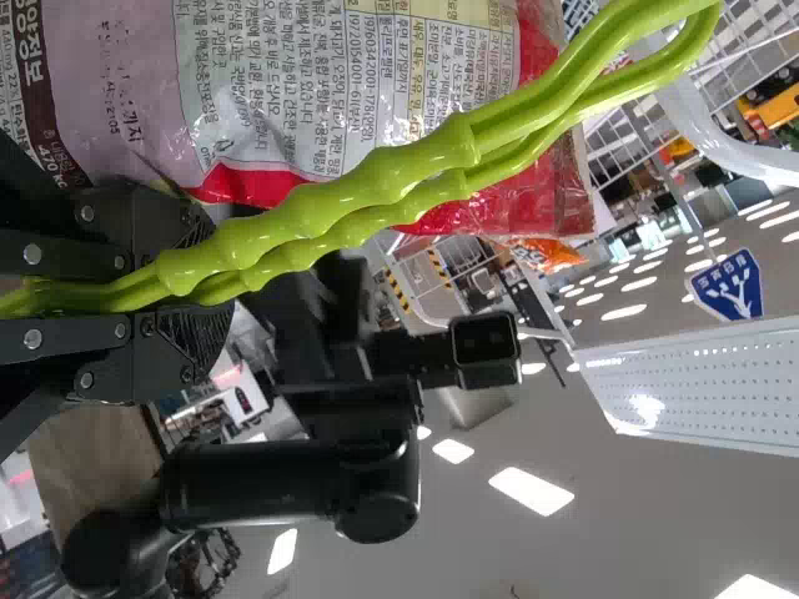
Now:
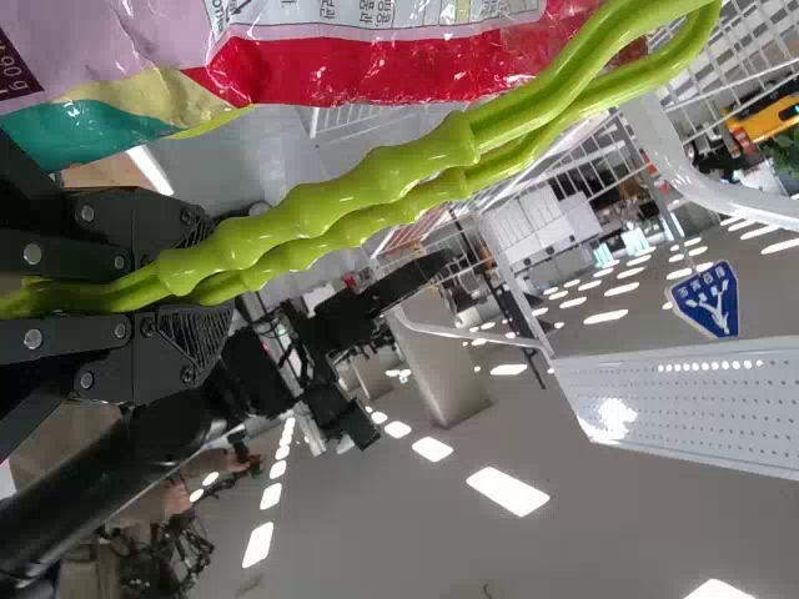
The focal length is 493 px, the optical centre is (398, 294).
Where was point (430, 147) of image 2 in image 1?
moved
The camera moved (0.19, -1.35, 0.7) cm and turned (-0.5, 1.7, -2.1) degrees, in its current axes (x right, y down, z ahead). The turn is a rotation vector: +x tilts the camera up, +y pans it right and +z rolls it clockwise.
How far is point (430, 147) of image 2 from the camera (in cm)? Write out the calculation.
In image 1: it moved, so can't triangulate
Estimated depth ~ 12.3 cm
